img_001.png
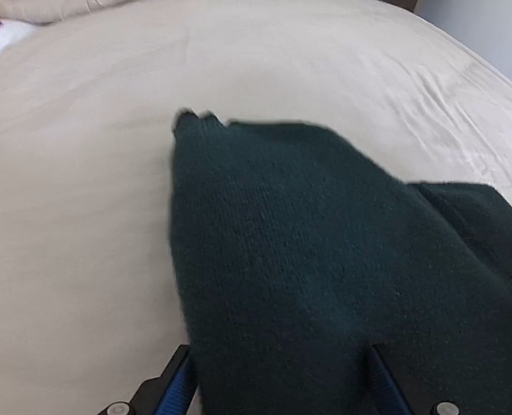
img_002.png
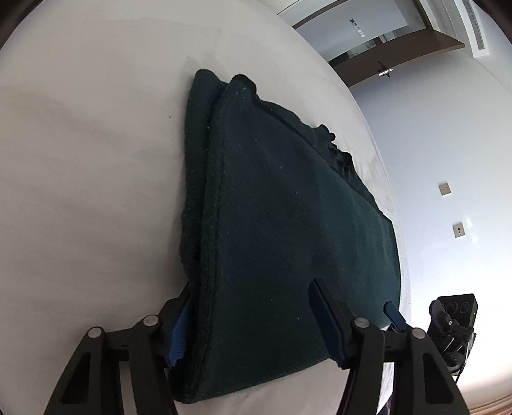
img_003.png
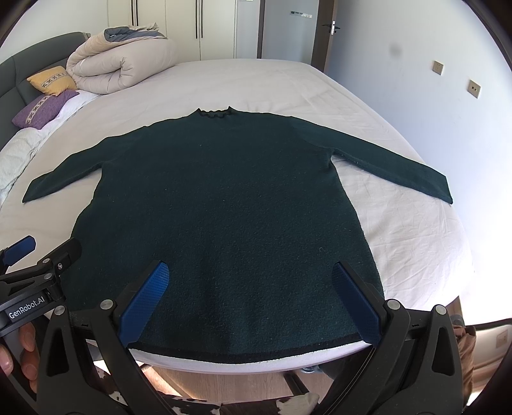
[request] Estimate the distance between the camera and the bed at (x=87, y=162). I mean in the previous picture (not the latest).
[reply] 69 mm
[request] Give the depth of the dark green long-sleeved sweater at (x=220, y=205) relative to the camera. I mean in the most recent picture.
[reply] 258 mm
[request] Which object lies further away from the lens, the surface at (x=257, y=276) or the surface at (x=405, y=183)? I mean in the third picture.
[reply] the surface at (x=405, y=183)
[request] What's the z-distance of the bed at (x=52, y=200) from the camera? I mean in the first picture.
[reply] 178 mm
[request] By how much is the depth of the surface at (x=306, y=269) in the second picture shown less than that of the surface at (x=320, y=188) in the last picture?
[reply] 147 mm
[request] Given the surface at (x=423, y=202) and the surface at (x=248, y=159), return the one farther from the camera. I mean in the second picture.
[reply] the surface at (x=423, y=202)
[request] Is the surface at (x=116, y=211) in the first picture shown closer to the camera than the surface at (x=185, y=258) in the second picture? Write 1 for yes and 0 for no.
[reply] 0
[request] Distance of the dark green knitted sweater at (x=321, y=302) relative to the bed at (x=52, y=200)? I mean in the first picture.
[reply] 182 mm
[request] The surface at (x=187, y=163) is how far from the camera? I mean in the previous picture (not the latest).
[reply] 111 mm
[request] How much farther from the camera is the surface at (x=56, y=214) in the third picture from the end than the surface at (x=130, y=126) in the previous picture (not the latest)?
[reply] 80 mm
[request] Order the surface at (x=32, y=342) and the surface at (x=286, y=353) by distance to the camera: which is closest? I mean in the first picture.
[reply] the surface at (x=286, y=353)
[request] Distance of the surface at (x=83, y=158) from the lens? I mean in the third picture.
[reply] 320 mm
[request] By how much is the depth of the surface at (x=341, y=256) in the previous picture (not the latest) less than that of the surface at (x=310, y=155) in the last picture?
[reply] 156 mm
